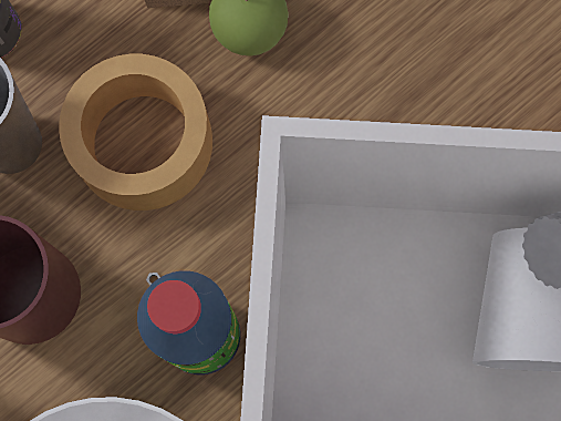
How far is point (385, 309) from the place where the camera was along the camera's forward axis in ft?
2.401

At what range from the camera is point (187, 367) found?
2.140 feet

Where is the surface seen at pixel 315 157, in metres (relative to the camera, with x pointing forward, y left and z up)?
(0.630, -0.023, 0.033)

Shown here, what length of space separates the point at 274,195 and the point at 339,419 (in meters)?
0.213

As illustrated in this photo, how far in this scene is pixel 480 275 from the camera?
0.736 meters

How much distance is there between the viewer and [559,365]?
2.318 ft

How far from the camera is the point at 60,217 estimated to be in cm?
75.7

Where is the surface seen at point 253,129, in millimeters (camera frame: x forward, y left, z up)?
(769, 21, 63)

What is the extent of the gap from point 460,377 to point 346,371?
0.273ft

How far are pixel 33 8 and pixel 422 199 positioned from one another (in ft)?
1.135

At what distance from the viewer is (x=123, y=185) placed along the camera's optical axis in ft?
2.334

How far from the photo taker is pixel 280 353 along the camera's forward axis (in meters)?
0.726

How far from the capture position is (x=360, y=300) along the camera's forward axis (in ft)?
2.407

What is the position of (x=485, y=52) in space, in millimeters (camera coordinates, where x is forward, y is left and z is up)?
(779, -161, 124)

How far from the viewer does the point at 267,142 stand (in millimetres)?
589
